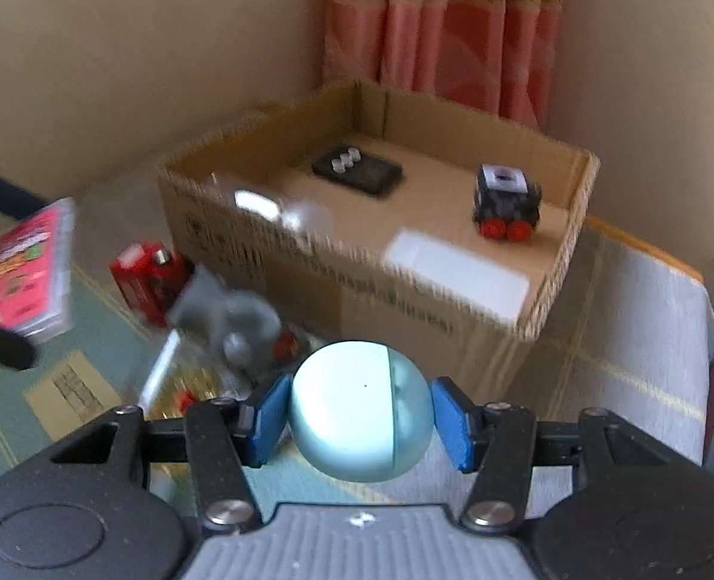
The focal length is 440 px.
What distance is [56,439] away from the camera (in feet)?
0.678

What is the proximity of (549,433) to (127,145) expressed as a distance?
1.542 feet

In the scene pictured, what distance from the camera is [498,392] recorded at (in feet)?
0.703

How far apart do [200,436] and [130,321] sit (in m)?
0.228

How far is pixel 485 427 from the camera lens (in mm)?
100

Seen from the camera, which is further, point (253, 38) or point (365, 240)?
point (253, 38)

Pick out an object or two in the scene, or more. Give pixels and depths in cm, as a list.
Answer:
- pale blue egg-shaped case (359, 418): 12.0 cm
- red toy train (148, 278): 24.4 cm
- grey toy (234, 317): 22.2 cm
- box (354, 278): 22.0 cm
- white card (458, 275): 23.8 cm
- pink curtain (437, 4): 48.5 cm

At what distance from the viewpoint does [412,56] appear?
0.516 metres

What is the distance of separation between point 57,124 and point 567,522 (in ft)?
1.508

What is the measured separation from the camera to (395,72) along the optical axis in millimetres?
529

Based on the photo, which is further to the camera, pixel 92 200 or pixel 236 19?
pixel 236 19

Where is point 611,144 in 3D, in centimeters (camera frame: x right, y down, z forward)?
(60.9, -34.5, 89.1)

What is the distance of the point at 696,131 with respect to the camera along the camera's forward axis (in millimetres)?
742

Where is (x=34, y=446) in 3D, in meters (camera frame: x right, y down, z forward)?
(-0.192, 0.095, 0.201)

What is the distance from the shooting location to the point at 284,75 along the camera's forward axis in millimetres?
557

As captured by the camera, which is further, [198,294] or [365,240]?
[365,240]

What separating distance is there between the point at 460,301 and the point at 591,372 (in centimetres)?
14.1

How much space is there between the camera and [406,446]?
4.78 inches
